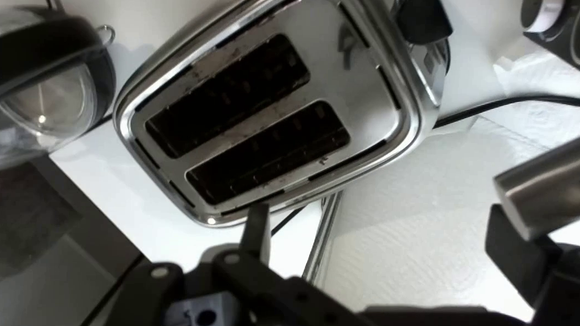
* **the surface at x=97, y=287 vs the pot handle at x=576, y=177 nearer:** The pot handle at x=576, y=177
